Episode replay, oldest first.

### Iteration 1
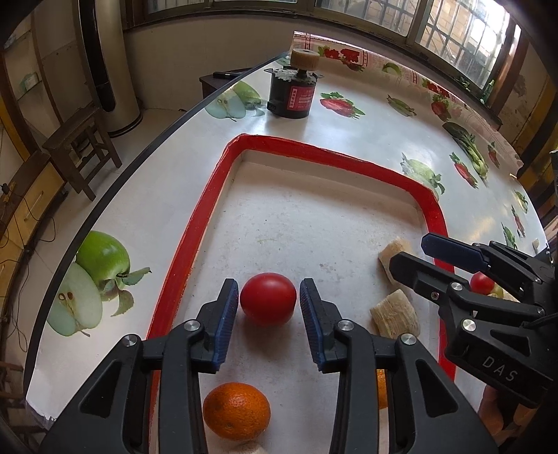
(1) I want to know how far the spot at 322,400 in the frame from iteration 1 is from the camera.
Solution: 10.3 cm

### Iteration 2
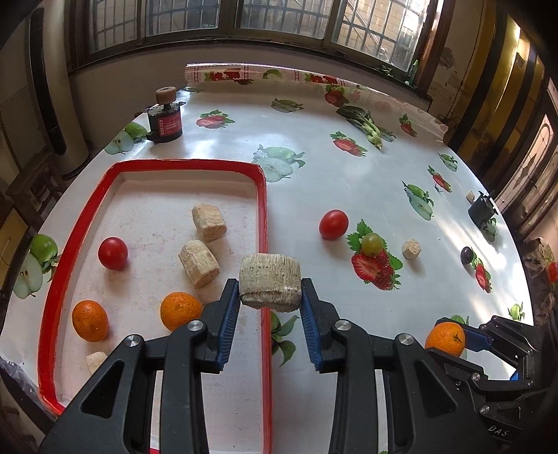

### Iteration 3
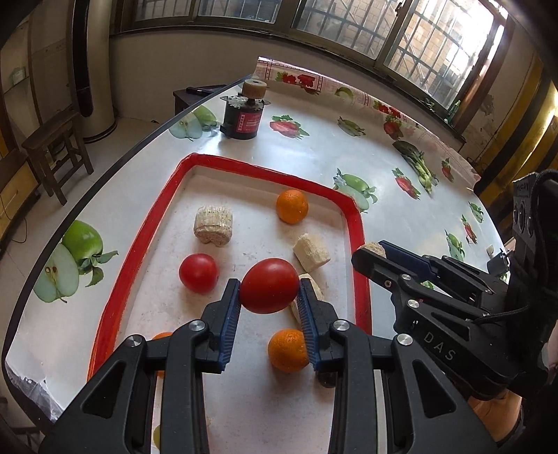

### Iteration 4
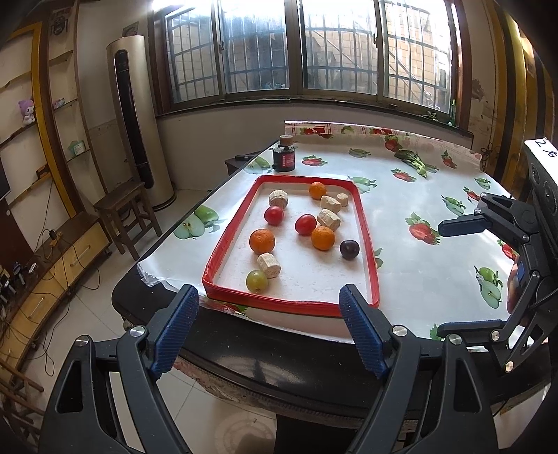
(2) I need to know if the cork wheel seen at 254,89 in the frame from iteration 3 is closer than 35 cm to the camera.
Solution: yes
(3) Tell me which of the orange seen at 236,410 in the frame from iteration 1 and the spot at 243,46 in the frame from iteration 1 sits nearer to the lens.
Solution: the orange seen at 236,410 in the frame from iteration 1
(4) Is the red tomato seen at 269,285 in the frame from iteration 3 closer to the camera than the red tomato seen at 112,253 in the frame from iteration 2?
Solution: yes
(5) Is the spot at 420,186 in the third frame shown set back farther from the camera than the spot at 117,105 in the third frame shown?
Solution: no
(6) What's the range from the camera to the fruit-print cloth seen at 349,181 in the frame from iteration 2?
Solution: 30.8 cm
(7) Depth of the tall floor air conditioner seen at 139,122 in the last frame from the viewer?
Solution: 143.7 cm
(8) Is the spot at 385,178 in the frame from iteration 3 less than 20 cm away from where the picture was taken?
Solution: no
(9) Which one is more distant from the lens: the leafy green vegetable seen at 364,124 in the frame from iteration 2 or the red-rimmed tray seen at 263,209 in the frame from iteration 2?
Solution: the leafy green vegetable
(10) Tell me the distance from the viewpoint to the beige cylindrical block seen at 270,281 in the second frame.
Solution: 10.6 cm
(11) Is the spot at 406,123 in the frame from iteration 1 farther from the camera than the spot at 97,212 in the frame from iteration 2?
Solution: yes
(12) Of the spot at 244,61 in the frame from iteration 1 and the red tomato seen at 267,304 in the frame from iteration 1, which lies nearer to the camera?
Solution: the red tomato seen at 267,304 in the frame from iteration 1
